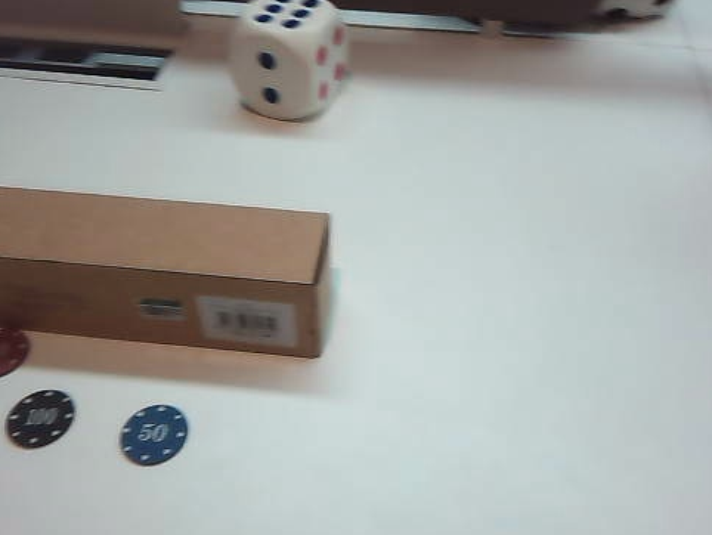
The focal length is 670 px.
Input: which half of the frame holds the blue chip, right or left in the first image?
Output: Left
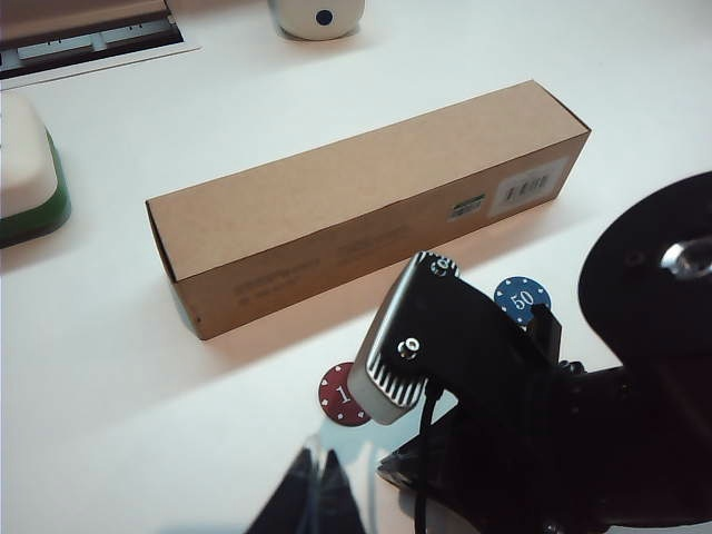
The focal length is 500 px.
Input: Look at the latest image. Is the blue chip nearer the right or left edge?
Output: Right
